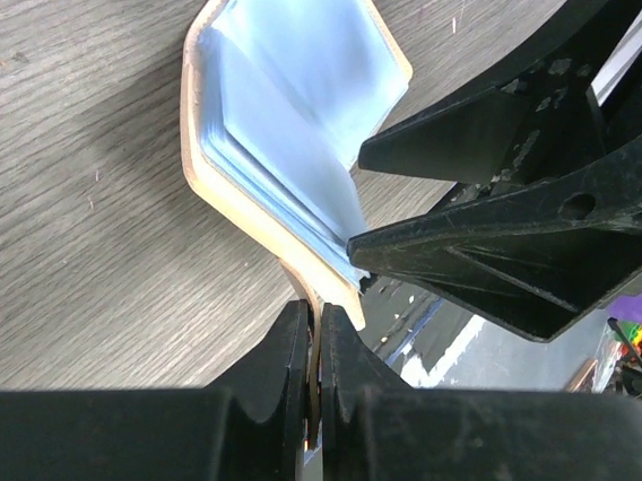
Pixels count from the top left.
### How far from the camera would you say pixel (453, 264) is?
Approximately 171 millimeters

### By what amount is pixel (263, 307) deeper than pixel (270, 429)?
Approximately 169 millimeters

### how far away is pixel (577, 232) from the camera in this shot
Approximately 152 millimeters

